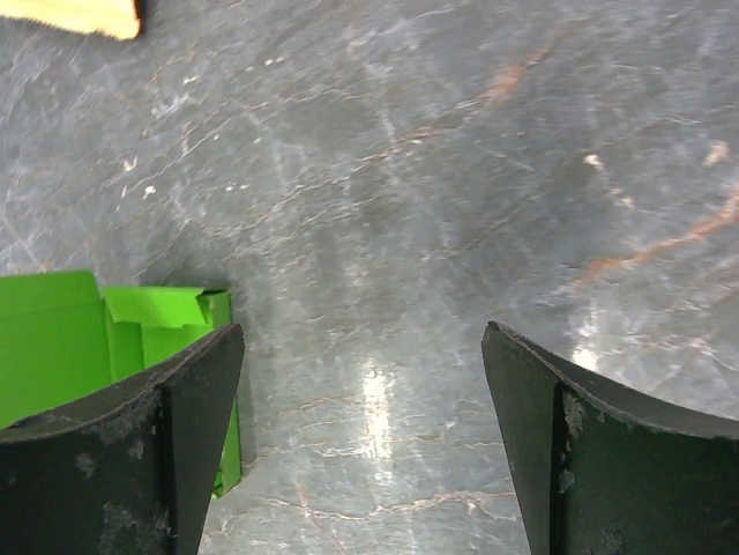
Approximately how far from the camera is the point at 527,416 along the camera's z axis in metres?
0.11

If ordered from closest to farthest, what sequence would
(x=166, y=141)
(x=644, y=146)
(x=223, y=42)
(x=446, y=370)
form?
(x=644, y=146) < (x=446, y=370) < (x=223, y=42) < (x=166, y=141)

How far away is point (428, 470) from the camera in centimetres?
24.8

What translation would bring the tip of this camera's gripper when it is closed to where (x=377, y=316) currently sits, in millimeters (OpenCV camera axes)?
(8, 3, 102)

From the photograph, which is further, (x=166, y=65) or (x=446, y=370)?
(x=166, y=65)

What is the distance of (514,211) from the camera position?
0.726 ft

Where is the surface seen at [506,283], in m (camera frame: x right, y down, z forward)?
(0.069, 0.003, 0.226)

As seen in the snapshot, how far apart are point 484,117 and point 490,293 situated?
8.7 cm

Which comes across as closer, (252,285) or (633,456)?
(633,456)

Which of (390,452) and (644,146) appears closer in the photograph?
(644,146)

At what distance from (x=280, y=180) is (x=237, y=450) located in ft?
0.57

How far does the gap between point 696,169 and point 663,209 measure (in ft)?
0.07

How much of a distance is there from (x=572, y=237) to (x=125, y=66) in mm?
298

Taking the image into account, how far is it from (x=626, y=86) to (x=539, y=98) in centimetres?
3.7

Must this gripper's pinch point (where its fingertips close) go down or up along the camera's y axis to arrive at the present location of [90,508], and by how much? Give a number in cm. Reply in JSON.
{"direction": "down", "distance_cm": 1.7}

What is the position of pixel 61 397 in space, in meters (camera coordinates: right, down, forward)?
(-0.176, 0.068, 0.257)

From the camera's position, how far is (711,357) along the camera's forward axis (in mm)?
198

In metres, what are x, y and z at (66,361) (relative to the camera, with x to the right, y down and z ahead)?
(-0.176, 0.049, 0.261)

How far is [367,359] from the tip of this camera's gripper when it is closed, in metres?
0.11

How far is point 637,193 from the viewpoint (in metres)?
0.20

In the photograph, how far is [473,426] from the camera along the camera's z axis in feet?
0.78

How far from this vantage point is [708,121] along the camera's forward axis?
0.627 ft

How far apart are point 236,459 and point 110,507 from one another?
0.23 metres

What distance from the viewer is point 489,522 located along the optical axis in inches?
9.42

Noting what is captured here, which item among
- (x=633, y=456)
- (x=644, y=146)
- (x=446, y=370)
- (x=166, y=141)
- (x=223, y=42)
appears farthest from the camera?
(x=166, y=141)

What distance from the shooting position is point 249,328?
0.28 metres

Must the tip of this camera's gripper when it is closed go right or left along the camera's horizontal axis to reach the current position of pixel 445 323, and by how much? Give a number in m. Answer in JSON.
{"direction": "right", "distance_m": 0.043}
